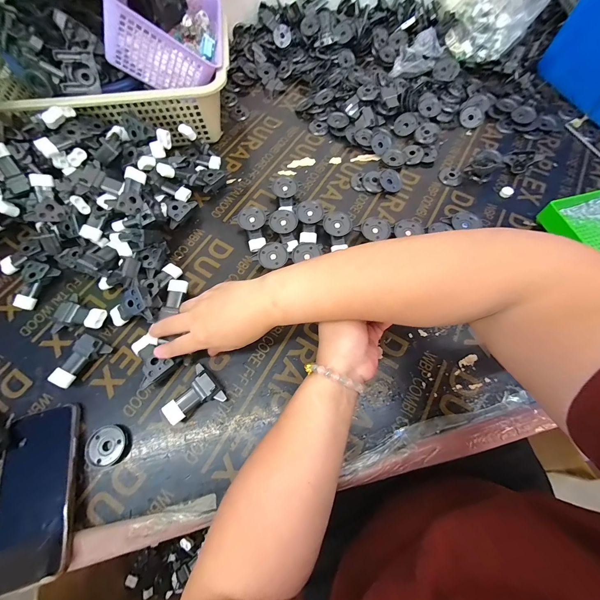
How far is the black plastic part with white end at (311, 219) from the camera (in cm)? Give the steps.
Edges: (310, 200), (310, 243)
True span ≈ 6.8 cm
Apparent span = 243 - 200 = 43 px
Focal length ≈ 270 px
Depth = focal length × true span / apparent span = 270 × 6.8 / 43 = 42.7 cm
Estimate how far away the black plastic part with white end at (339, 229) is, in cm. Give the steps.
Edges: (337, 211), (337, 250)
True span ≈ 6.1 cm
Apparent span = 250 - 211 = 39 px
Depth = focal length × true span / apparent span = 270 × 6.1 / 39 = 42.2 cm
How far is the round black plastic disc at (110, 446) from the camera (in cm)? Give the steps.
Edges: (84, 446), (129, 445)
True span ≈ 5.2 cm
Apparent span = √((129 - 84)² + (446 - 445)²) = 45 px
Depth = focal length × true span / apparent span = 270 × 5.2 / 45 = 31.2 cm
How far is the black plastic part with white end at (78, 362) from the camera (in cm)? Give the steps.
Edges: (50, 382), (101, 340)
True span ≈ 8.6 cm
Apparent span = √((101 - 50)² + (382 - 340)²) = 66 px
Depth = focal length × true span / apparent span = 270 × 8.6 / 66 = 35.2 cm
